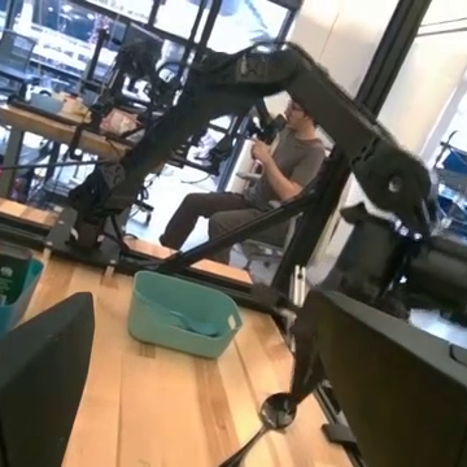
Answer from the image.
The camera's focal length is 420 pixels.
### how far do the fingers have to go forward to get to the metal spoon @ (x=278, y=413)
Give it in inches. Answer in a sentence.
The fingertips would draw level with the metal spoon @ (x=278, y=413) after a forward move of 11.9 inches.

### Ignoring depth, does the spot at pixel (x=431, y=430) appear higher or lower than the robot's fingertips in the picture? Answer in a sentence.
The spot at pixel (x=431, y=430) is lower in the picture.

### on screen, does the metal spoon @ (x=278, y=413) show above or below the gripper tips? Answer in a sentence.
In the image, the metal spoon @ (x=278, y=413) is below the gripper tips.

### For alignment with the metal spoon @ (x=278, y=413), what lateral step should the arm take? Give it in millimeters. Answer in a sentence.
The TCP must translate sideways to align with the metal spoon @ (x=278, y=413), by 115 millimeters right.

